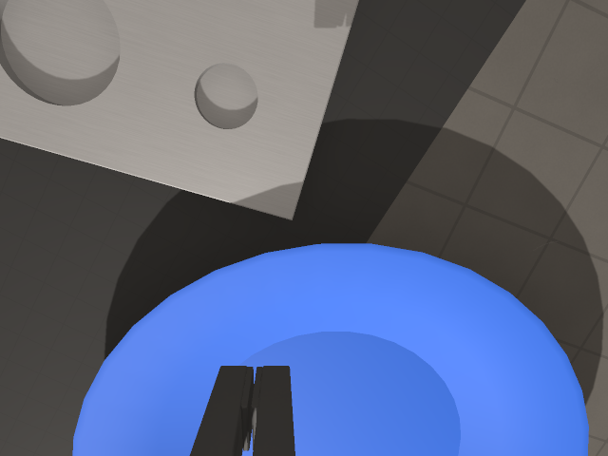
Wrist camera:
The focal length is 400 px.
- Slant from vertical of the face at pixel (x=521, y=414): 62°
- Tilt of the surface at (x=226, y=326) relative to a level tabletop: 28°
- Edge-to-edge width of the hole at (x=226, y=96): 2.3 cm
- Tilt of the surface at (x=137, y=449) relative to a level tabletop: 28°
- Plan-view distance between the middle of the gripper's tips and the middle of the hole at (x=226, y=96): 7.8 cm
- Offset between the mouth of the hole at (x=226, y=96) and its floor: 0.4 cm
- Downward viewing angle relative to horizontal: 74°
